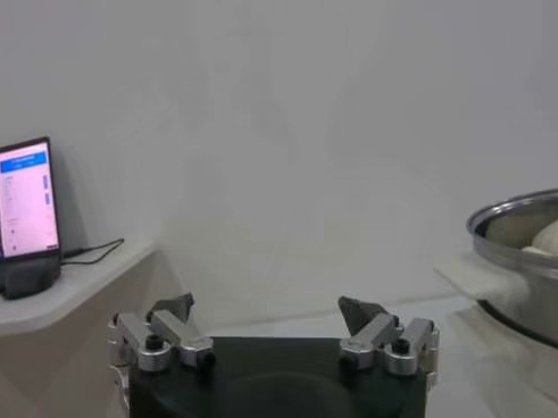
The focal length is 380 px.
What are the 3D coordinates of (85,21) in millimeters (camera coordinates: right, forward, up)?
(-376, 697, 365)

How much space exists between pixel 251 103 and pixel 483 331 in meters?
0.517

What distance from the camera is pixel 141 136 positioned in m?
0.722

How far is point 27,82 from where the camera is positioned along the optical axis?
727 mm

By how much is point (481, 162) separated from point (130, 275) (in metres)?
0.708

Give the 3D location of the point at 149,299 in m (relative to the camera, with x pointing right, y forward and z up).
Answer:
(-0.275, 0.772, -0.191)

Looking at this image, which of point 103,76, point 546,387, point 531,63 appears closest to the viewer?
point 546,387

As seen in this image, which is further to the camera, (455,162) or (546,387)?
(455,162)

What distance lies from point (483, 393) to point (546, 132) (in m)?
0.450

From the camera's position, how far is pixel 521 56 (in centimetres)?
64.5

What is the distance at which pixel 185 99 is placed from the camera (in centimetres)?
70.4

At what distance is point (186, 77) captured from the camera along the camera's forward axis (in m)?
0.698

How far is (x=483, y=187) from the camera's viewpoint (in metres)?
0.682

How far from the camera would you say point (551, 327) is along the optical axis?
29.6 cm

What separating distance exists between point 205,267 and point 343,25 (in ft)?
1.703

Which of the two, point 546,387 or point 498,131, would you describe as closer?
point 546,387

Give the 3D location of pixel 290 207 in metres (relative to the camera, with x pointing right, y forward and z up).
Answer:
(0.020, 0.717, 0.003)

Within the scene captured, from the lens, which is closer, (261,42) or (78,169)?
(261,42)

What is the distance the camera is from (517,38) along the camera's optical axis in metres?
0.642

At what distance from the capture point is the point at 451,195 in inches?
27.10

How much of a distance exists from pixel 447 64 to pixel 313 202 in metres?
0.329

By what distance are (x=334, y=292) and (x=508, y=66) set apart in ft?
1.618

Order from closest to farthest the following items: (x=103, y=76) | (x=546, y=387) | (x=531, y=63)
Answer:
(x=546, y=387) < (x=531, y=63) < (x=103, y=76)
